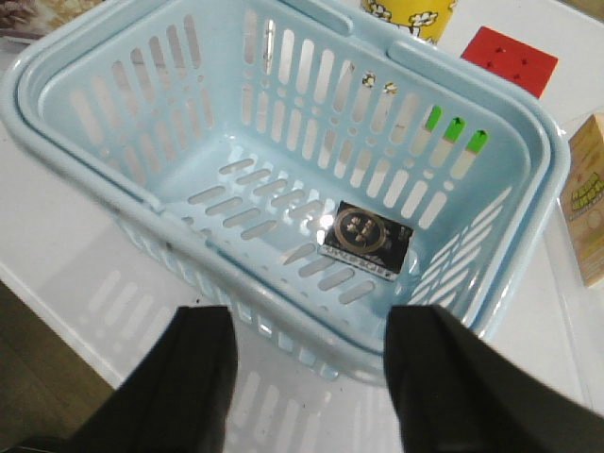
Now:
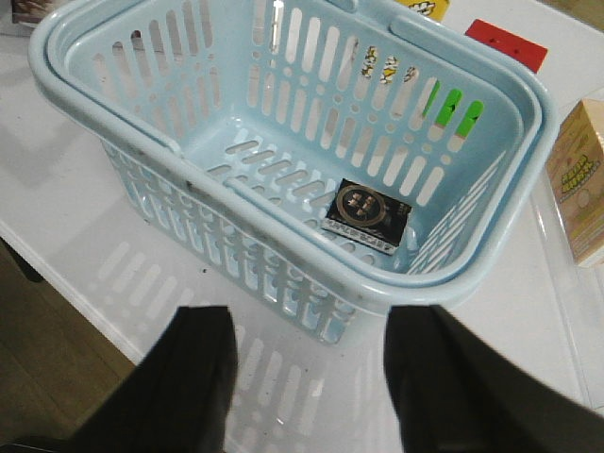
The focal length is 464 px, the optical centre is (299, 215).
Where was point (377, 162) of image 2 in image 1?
[377, 184]
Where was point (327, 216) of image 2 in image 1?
[325, 242]
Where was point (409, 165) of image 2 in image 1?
[410, 189]
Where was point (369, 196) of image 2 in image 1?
[368, 220]
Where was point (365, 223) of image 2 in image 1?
[365, 249]
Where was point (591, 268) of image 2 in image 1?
[601, 291]
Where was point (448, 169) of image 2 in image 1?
[451, 194]
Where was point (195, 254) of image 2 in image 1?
[188, 285]
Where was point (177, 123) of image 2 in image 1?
[168, 146]
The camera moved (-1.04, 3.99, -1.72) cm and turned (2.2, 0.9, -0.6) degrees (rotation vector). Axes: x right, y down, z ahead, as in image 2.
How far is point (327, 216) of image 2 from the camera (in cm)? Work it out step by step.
In image 1: (325, 242)
Lens distortion: small
With the camera's turn undone = (325, 242) rotated by (-2.2, -0.9, 0.6) degrees = (317, 260)
Disparity in y = 260 - 216 = 44 px
Pixels from centre = 260 - 215 = 45 px
Depth = (focal length * move down - pixels from centre * move ahead) / disparity = (464 * 3.99 - 45 * (-1.72)) / 44 = (1851.36 - (-77.4)) / 44 = 1928.76 / 44 = 43.8 cm
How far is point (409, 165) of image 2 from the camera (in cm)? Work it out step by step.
In image 1: (410, 189)
Lens distortion: small
With the camera's turn undone = (410, 189) rotated by (-2.2, -0.9, 0.6) degrees = (402, 208)
Disparity in y = 208 - 165 = 43 px
Pixels from centre = 208 - 215 = -7 px
Depth = (focal length * move down - pixels from centre * move ahead) / disparity = (464 * 3.99 - (-7) * (-1.72)) / 43 = (1851.36 - 12.04) / 43 = 1839.32 / 43 = 42.8 cm
